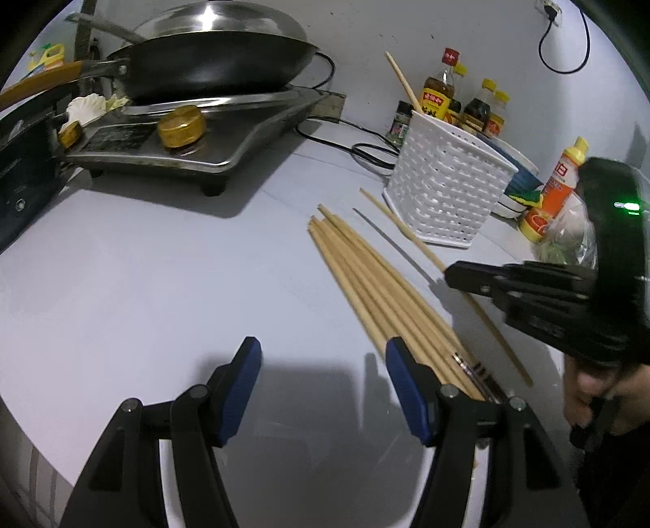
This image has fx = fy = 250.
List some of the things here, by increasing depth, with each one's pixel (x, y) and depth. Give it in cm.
white plastic basket: [445, 182], 19.1 cm
wooden chopstick: [403, 228], 23.5 cm
glass sauce bottle: [438, 89], 32.9 cm
glass sauce bottle: [498, 116], 37.8 cm
glass sauce bottle: [475, 116], 37.9 cm
small spice jar: [396, 135], 45.2 cm

